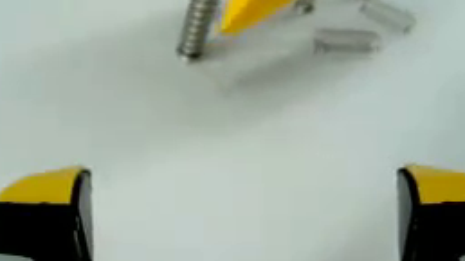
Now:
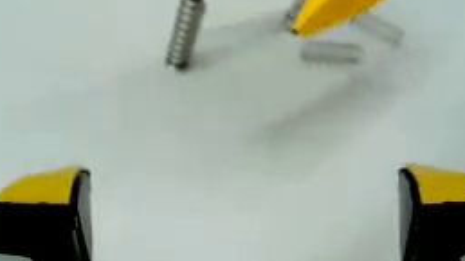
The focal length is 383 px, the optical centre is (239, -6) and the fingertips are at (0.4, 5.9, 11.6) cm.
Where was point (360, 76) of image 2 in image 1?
[373, 64]
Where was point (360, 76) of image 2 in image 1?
[373, 64]
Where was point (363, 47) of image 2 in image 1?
[379, 35]
